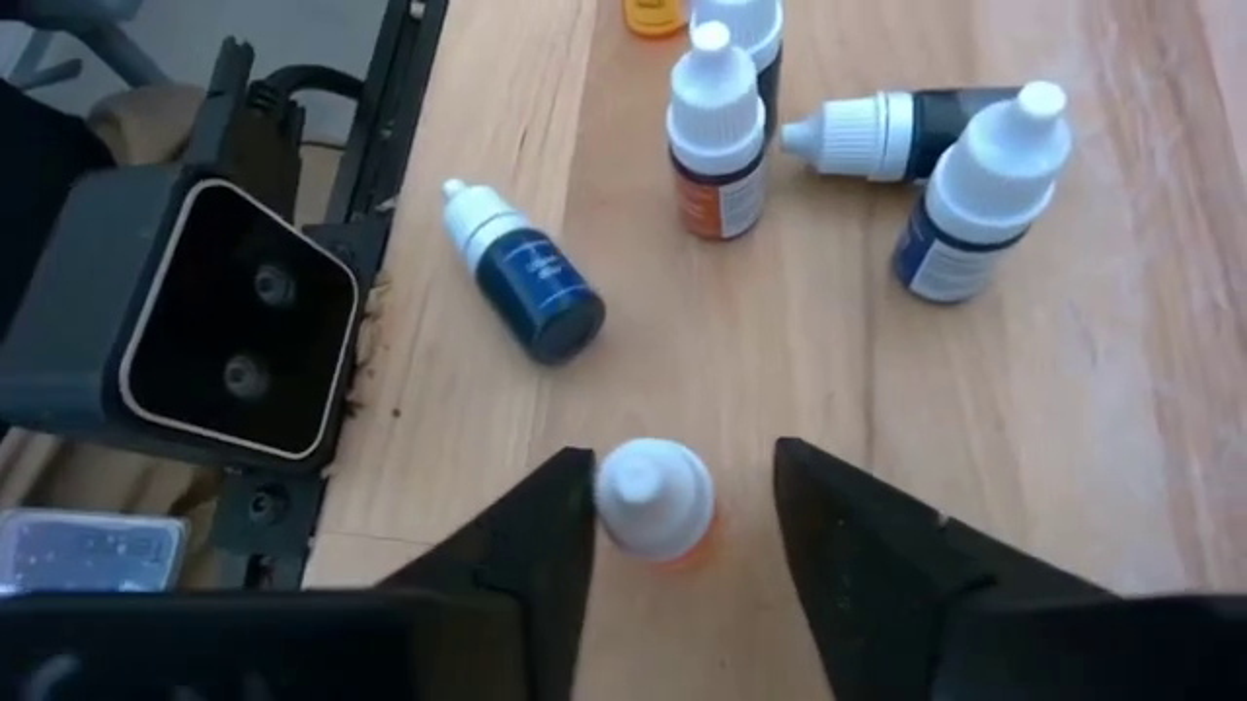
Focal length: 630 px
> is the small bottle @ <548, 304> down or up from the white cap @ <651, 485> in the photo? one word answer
up
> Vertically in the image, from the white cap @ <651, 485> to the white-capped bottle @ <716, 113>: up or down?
up
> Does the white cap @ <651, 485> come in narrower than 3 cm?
yes
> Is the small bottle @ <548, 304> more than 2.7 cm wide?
no
